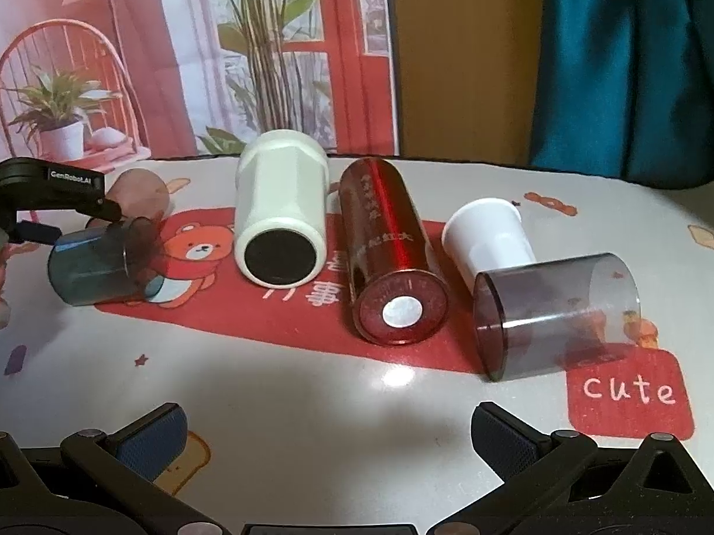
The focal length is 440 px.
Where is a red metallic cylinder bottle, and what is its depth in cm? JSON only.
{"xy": [384, 244], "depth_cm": 27.8}
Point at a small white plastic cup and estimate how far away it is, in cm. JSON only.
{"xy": [490, 233], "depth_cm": 28.2}
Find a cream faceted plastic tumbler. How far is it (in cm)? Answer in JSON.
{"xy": [280, 210], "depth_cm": 30.6}
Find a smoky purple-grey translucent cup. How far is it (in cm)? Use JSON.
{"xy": [554, 316], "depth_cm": 21.7}
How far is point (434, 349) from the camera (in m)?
0.28
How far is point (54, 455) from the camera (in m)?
0.08
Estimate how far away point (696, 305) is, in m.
0.27
